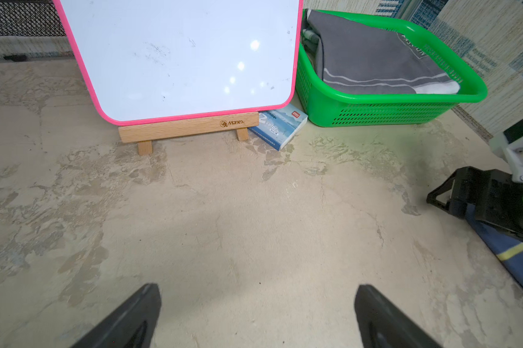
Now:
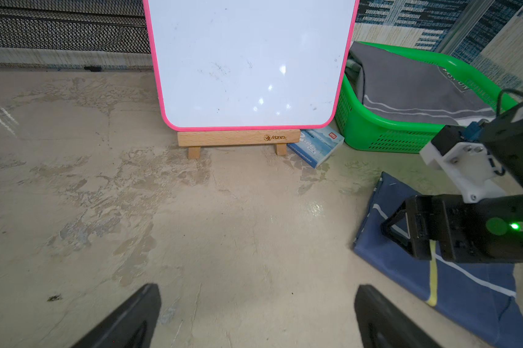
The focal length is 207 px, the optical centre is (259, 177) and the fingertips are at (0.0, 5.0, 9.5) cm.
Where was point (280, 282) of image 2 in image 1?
[247, 274]
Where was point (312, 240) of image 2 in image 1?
[279, 225]
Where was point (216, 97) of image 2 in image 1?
[159, 83]
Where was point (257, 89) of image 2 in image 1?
[205, 71]
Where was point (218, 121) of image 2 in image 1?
[165, 110]
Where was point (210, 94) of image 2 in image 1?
[151, 80]
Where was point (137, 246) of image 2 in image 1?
[86, 260]
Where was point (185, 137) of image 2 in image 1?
[129, 131]
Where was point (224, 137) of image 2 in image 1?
[174, 128]
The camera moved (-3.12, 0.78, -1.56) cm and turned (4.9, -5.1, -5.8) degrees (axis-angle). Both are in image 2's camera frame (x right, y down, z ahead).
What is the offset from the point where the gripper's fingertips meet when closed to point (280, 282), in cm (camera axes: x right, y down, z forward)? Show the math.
Same point in image 1: (247, 274)
Lens distortion: small
Corrected for the turn = (247, 274) rotated by (-4.9, 5.1, 5.8) degrees = (254, 295)
Disparity in x = 254 - 280 = -26 px
Pixels from centre = 254 - 259 = -5 px
Depth = (focal length * move right - pixels from centre * move ahead) / disparity = (207 * (-3.12) - (-5) * (-1.56)) / (-26) = (-645.84 - 7.8) / (-26) = -653.64 / (-26) = 25.1 cm
Right of the camera: about 2.5 cm
Down from the camera: about 12.0 cm
Offset = (right, down, depth) - fingertips = (2.5, 12.0, 25.1) - (0.0, 5.0, 9.5) = (2.5, 7.0, 15.6) cm
Between the fingers? no
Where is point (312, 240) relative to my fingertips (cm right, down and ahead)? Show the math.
Same point in image 1: (279, 225)
Lens distortion: small
Corrected for the turn = (279, 225) rotated by (-4.9, 5.1, 5.8) degrees = (292, 248)
Disparity in x = 292 - 312 = -20 px
Pixels from centre = 292 - 259 = 33 px
Depth = (focal length * move right - pixels from centre * move ahead) / disparity = (207 * (-3.12) - 33 * (-1.56)) / (-20) = (-645.84 - (-51.48)) / (-20) = -594.36 / (-20) = 29.7 cm
Right of the camera: about 7.6 cm
Down from the camera: about 8.4 cm
Offset = (right, down, depth) - fingertips = (7.6, 8.4, 29.7) - (0.0, 5.0, 9.5) = (7.6, 3.4, 20.2) cm
Between the fingers? no
